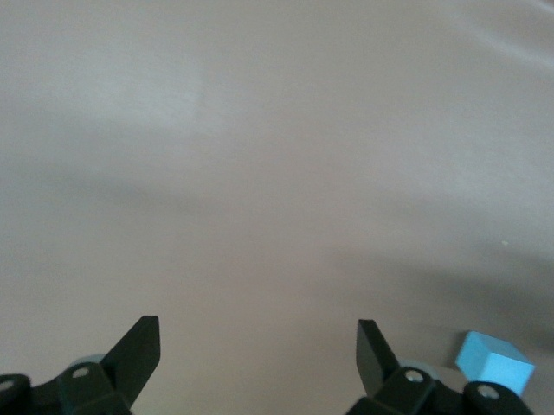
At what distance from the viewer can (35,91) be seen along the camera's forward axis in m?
0.498

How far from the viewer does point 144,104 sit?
19.23 inches

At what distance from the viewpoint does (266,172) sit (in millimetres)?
490

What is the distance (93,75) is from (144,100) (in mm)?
83

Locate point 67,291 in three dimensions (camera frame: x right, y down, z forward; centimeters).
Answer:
(-34.8, 13.2, 54.6)

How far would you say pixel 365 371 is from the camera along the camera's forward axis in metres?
0.131

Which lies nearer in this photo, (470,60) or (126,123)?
(470,60)

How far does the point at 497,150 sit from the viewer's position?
0.461 meters

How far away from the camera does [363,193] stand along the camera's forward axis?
48.4 cm

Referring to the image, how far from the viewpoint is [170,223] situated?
20.24 inches

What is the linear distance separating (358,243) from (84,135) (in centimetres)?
44.3

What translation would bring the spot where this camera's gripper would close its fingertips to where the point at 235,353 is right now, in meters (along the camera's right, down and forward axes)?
(-0.062, 0.167, 0.374)

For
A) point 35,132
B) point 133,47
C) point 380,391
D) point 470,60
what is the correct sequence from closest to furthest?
1. point 380,391
2. point 470,60
3. point 133,47
4. point 35,132

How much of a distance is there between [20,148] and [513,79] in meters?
0.722

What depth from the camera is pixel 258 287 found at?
51.8 cm

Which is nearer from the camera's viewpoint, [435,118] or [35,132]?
[435,118]

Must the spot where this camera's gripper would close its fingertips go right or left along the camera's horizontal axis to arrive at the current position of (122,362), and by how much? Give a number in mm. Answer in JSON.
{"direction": "left", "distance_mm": 45}

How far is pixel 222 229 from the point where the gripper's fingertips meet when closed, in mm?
355

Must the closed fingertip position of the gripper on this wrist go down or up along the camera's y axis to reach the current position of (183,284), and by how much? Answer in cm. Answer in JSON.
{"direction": "down", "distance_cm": 5.3}

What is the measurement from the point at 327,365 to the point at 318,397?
2.33 inches

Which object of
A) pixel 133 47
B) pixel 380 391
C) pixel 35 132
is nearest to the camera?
pixel 380 391

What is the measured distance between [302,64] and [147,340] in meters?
0.423

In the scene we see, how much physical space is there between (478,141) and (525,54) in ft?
0.402

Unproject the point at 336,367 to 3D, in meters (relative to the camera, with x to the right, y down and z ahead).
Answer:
(0.089, 0.248, 0.528)

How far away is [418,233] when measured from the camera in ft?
1.598

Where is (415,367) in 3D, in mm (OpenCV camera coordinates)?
(44, 50, 107)

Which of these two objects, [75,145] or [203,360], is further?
[203,360]
